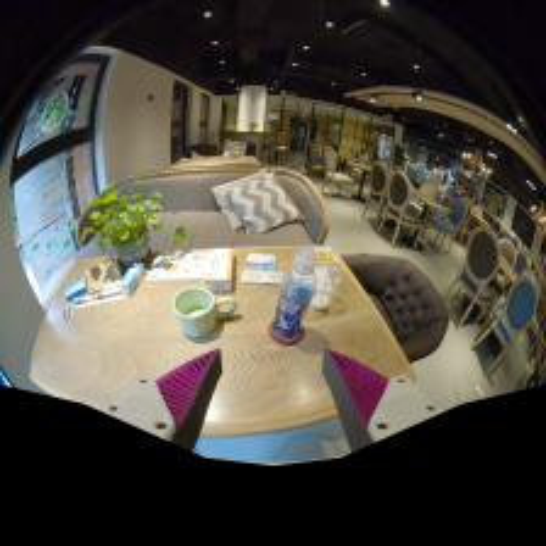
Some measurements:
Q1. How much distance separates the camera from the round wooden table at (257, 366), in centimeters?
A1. 43.3 centimeters.

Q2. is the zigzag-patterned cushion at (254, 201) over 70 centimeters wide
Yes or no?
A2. no

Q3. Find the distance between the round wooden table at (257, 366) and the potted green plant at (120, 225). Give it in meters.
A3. ~0.573 meters

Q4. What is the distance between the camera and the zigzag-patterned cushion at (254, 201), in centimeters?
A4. The zigzag-patterned cushion at (254, 201) sits about 136.7 centimeters away.

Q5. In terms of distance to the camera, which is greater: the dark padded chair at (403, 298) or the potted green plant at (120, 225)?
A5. The dark padded chair is deeper.

